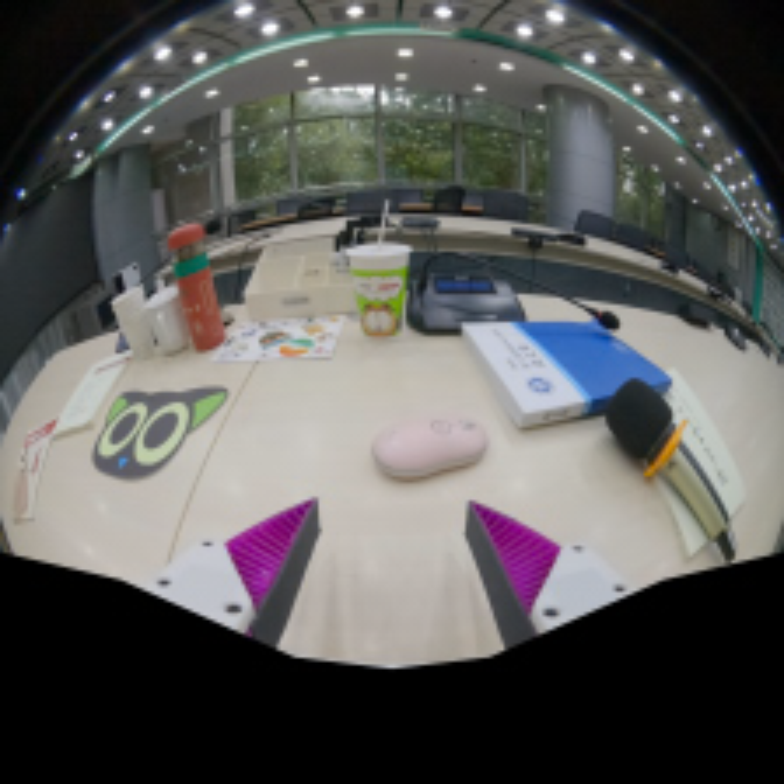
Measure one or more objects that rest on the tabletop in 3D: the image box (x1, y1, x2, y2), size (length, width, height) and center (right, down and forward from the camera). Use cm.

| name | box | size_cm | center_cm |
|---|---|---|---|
| pink computer mouse | [371, 416, 486, 480] | [9.9, 4.4, 3.1] | [3.4, 5.1, 26.4] |

